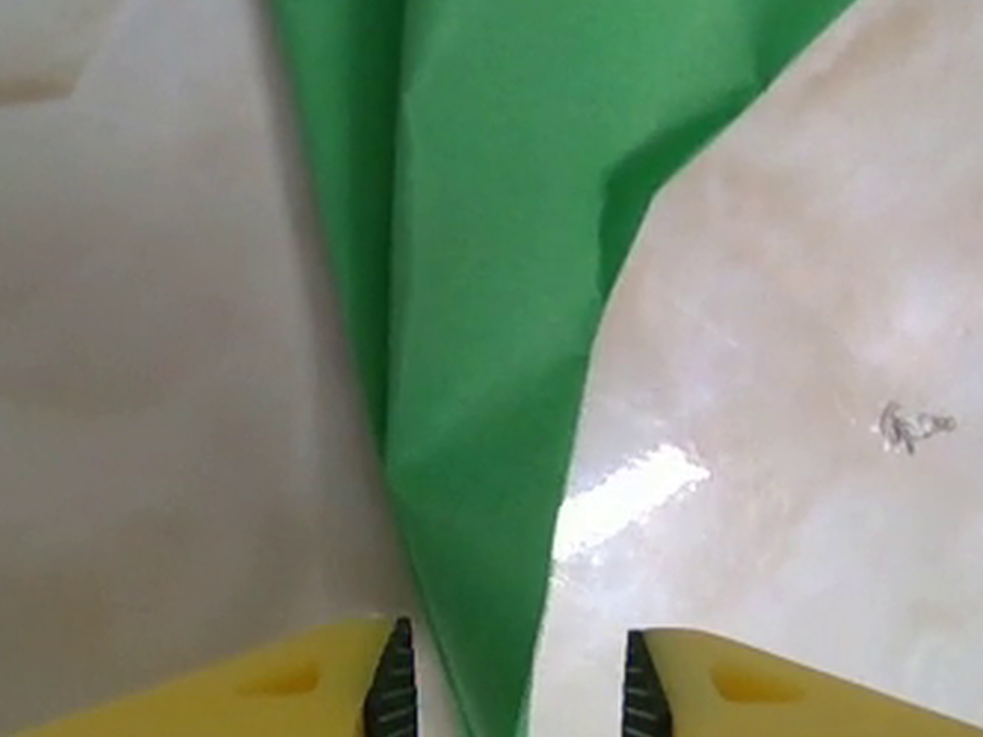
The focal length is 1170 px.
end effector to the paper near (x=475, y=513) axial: 2.1 cm.
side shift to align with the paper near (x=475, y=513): Left 0.5 cm.
